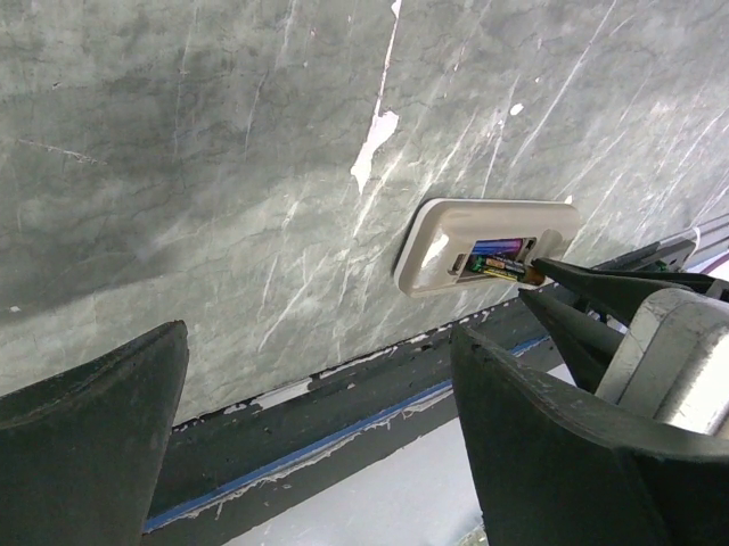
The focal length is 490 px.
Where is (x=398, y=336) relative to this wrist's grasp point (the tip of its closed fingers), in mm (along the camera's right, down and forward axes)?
(33, 18, 133)

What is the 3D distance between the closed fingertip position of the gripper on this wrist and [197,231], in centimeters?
5.5

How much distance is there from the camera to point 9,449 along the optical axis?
0.07 metres

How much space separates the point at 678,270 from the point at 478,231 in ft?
1.38

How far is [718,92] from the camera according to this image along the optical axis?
363 millimetres

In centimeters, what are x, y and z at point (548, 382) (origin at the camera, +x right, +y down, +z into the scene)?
(3.6, 2.2, 9.9)

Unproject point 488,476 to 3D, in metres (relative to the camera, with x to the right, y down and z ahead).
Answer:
(0.028, 0.046, 0.113)

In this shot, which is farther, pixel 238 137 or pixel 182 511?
pixel 182 511

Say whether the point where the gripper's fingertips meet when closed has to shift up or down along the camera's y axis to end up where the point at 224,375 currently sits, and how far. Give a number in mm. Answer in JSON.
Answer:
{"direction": "down", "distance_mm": 27}

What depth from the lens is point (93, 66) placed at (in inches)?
4.63

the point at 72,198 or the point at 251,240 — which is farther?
the point at 251,240

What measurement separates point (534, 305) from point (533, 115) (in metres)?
0.10

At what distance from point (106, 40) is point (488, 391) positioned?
12.4cm

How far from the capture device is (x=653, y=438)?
0.223ft

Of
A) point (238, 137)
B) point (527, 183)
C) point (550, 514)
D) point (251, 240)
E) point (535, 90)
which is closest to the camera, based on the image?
point (550, 514)

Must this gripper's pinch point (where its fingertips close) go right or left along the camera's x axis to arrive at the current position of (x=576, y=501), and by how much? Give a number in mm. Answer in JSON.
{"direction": "right", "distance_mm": 45}

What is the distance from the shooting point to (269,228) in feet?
0.59

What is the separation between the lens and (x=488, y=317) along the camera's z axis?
0.34 meters

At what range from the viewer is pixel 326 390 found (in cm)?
26.7

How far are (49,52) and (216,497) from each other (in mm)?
221

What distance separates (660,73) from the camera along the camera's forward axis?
0.30 m

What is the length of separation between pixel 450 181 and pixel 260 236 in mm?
97

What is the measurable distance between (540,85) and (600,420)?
194 millimetres

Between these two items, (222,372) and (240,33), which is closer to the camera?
(240,33)

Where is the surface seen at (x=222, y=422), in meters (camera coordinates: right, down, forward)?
(-0.067, 0.071, 0.228)

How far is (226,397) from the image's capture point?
0.721ft

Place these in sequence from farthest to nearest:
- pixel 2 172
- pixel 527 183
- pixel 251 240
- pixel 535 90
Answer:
pixel 527 183, pixel 535 90, pixel 251 240, pixel 2 172
